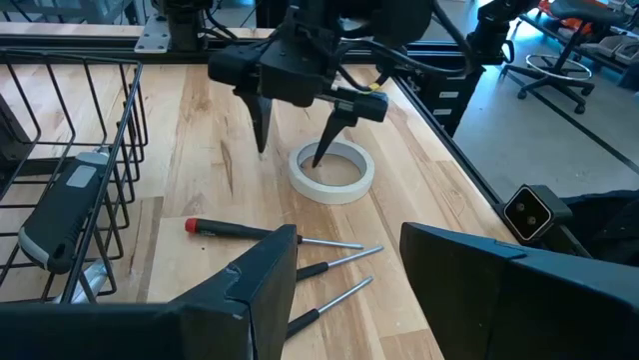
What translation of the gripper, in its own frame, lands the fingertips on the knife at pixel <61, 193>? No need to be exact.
22 cm to the left; 4 cm down; 14 cm forward
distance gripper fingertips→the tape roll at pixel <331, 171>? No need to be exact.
around 29 cm
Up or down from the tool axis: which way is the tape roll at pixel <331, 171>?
down
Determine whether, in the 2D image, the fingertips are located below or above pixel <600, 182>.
below
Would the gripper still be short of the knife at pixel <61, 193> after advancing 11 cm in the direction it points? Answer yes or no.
yes
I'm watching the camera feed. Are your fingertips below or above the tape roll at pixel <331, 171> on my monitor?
below
